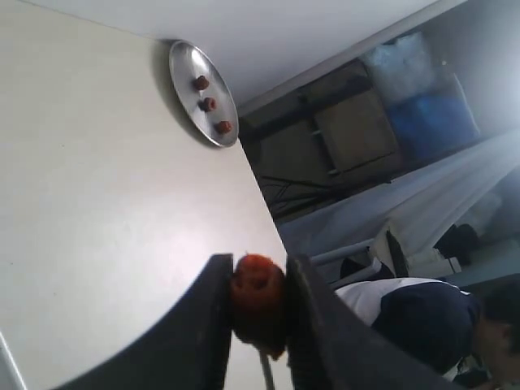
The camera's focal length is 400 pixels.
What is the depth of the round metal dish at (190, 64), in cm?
70.8
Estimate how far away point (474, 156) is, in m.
2.043
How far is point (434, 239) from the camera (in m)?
2.125
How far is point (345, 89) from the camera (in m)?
2.516
